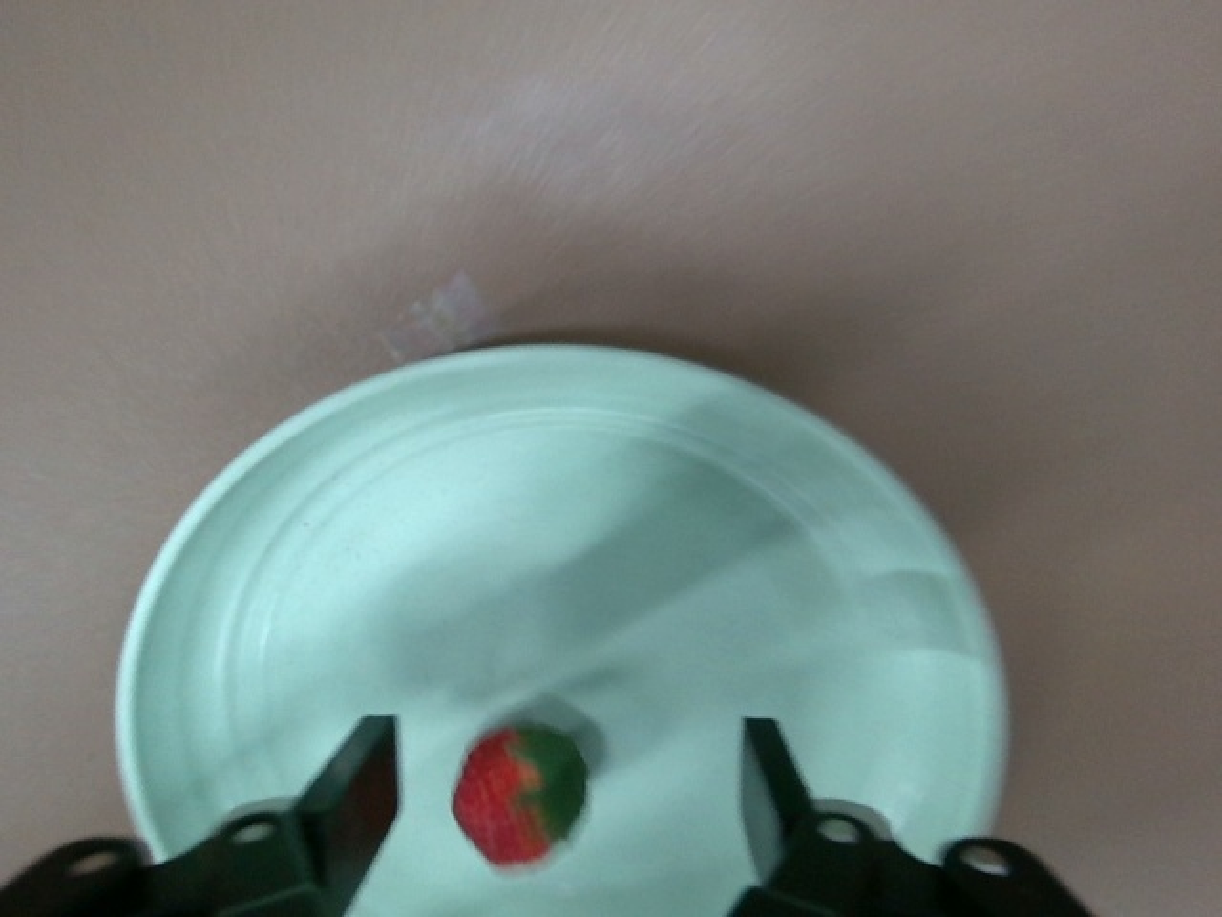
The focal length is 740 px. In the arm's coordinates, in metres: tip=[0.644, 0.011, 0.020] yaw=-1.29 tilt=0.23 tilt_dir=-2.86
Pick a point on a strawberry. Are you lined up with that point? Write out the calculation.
Strawberry: at (520, 793)
Going straight down, the gripper lands at: (576, 680)
Gap right in the picture ~ -0.012 m
Gap up in the picture ~ -0.014 m
Picture right, in the arm's axes = (cos(yaw), sin(yaw)) = (cos(-1.29), sin(-1.29)) = (0.277, -0.961)
Picture up, in the arm's axes = (-sin(yaw), cos(yaw)) = (0.961, 0.277)
Move = gap right * picture right + gap up * picture up = -0.012 * (0.277, -0.961) + (-0.014) * (0.961, 0.277) = (-0.017, 0.008) m
Goal = tip + move = (0.644, 0.011) + (-0.017, 0.008) = (0.627, 0.019) m
Length of the move = sqrt((-0.017)**2 + 0.008**2) = 0.019 m
Lined up (within 0.02 m)? 0.019 < 0.02, so yes
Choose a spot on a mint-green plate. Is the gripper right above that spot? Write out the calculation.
Mint-green plate: at (617, 535)
Going straight down, the gripper lands at: (576, 680)
Gap right in the picture ~ 0.011 m
Gap up in the picture ~ 0.038 m
Picture right, in the arm's axes = (cos(yaw), sin(yaw)) = (cos(-1.29), sin(-1.29)) = (0.277, -0.961)
Picture up, in the arm's axes = (-sin(yaw), cos(yaw)) = (0.961, 0.277)
Move = gap right * picture right + gap up * picture up = 0.011 * (0.277, -0.961) + 0.038 * (0.961, 0.277) = (0.040, 0.000) m
Goal = tip + move = (0.644, 0.011) + (0.040, 0.000) = (0.684, 0.011) m
Length of the move = sqrt(0.040**2 + 0.000**2) = 0.040 m
Lined up (within 0.02 m)? 0.040 >= 0.02, so no
